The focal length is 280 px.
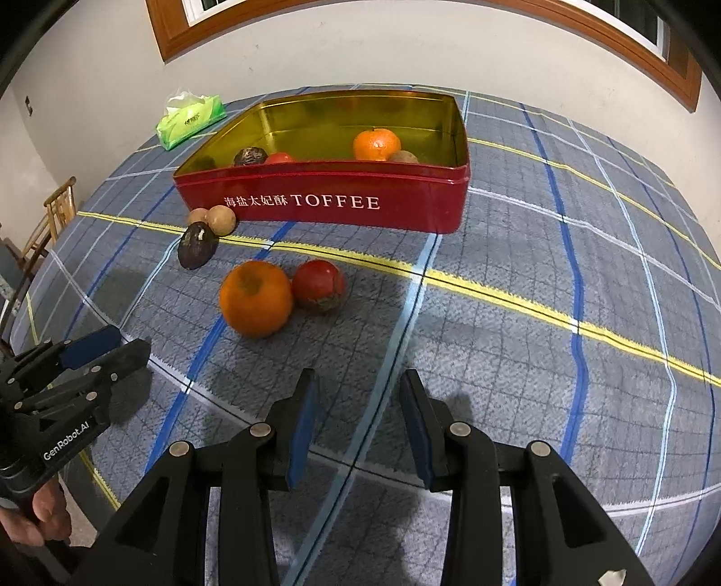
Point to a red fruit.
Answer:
[319,285]

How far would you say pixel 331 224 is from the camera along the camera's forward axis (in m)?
0.191

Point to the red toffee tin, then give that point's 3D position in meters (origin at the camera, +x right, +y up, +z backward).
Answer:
[325, 202], at (-0.023, 0.069, -0.176)

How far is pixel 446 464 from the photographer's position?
66 millimetres

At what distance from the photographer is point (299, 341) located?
0.479 feet

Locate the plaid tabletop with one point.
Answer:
(518, 253)

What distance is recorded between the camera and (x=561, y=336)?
0.131m

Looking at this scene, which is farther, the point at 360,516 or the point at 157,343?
the point at 157,343

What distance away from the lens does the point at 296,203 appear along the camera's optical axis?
0.181 m

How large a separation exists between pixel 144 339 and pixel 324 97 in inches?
11.96

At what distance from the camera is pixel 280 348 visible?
0.145 m

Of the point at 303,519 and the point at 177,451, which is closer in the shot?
the point at 177,451

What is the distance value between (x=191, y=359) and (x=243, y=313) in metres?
0.054

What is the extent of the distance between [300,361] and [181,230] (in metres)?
0.185

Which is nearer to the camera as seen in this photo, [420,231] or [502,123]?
[420,231]

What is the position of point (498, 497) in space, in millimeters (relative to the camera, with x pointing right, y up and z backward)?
(33, -45, -48)

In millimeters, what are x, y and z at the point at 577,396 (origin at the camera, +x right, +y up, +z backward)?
(120, -49, -112)

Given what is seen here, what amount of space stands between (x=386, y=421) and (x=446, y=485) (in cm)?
5.9

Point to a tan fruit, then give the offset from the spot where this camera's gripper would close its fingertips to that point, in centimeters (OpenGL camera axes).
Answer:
(403, 156), offset (3.4, 15.4, -6.5)

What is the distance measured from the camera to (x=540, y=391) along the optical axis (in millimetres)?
118

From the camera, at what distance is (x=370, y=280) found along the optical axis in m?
0.161
